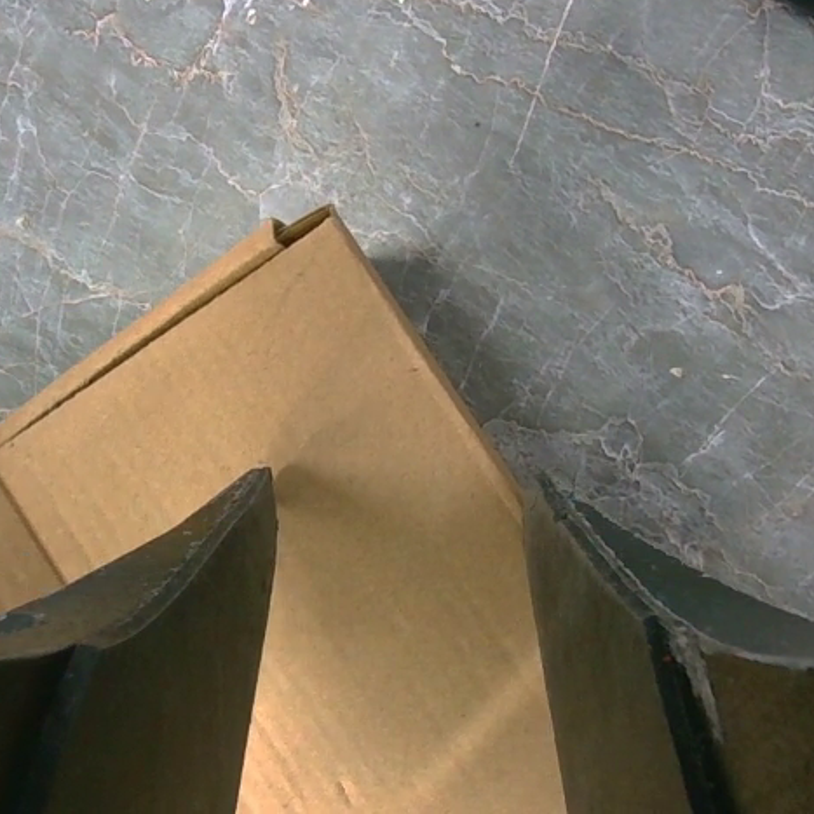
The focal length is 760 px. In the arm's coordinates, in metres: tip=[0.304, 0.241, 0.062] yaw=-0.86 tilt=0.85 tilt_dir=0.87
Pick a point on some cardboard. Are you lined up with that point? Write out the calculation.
Cardboard: pixel (272, 370)
Where the gripper would land if lowered vertically: (401, 479)
Offset right in the picture ≈ -0.027 m
Offset up in the picture ≈ 0.022 m
Picture right, in the arm's axes = (cos(yaw), sin(yaw)) = (cos(-0.86), sin(-0.86)) = (0.652, -0.758)
Picture up, in the arm's axes = (-sin(yaw), cos(yaw)) = (0.758, 0.652)
Move = offset right · picture right + offset up · picture up = -0.027 · (0.652, -0.758) + 0.022 · (0.758, 0.652) = (-0.001, 0.035) m
Target = tip + move = (0.304, 0.241) + (-0.001, 0.035) = (0.303, 0.276) m
Distance to move = √((-0.001)² + 0.035²) = 0.035 m
Lined up (within 0.02 m)? 0.035 ≥ 0.02, so no
